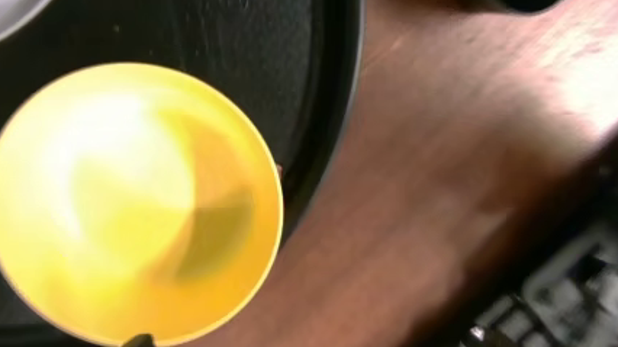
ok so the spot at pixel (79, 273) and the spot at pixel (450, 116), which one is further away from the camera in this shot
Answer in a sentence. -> The spot at pixel (450, 116), it's more distant.
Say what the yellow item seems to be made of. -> It seems to be made of plastic.
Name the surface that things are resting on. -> A brown, wood-like tabletop
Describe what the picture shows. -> A round yellow bowl or cup sits on a black tray on a brown surface, with a blurry dark object at the lower right and part of a pale object at the top left.
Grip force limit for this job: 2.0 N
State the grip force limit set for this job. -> The grip force limit is 2.0 N.
